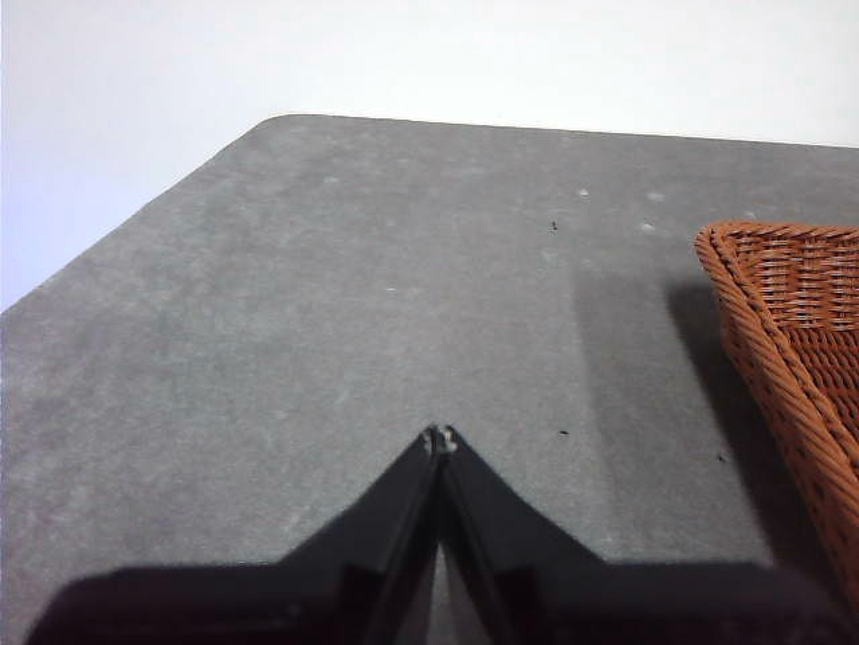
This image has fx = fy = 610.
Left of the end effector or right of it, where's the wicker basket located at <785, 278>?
right
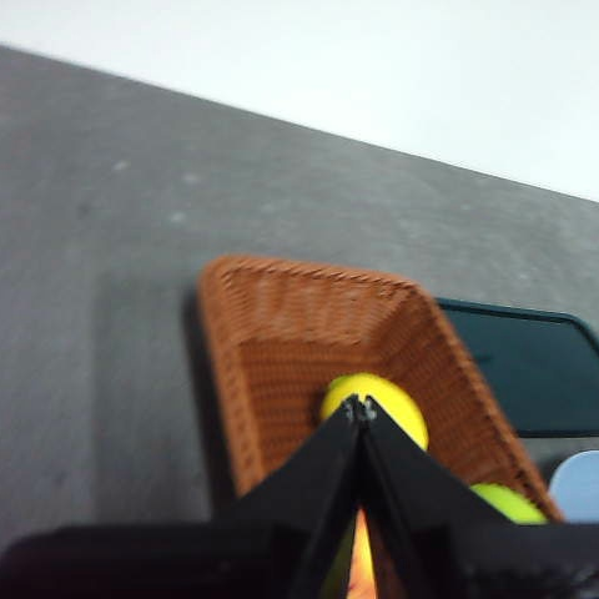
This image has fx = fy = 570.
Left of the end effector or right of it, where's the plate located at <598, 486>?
right
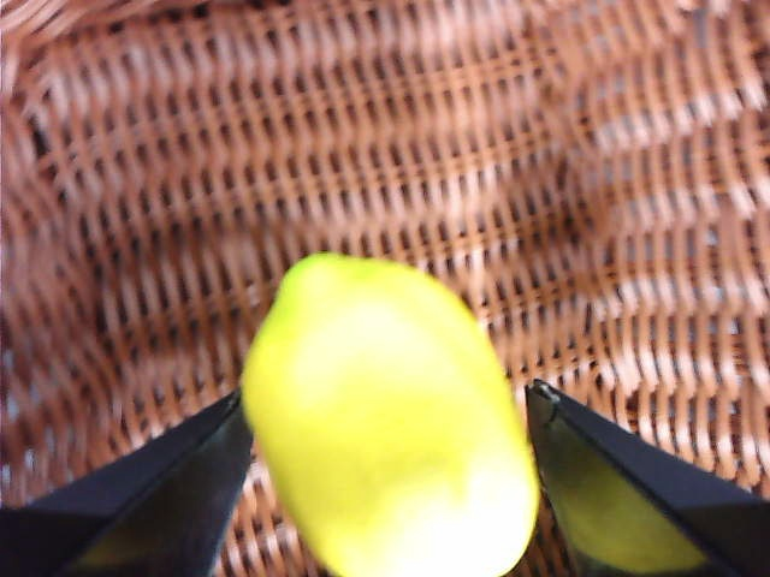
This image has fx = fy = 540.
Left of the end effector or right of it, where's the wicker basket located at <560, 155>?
right
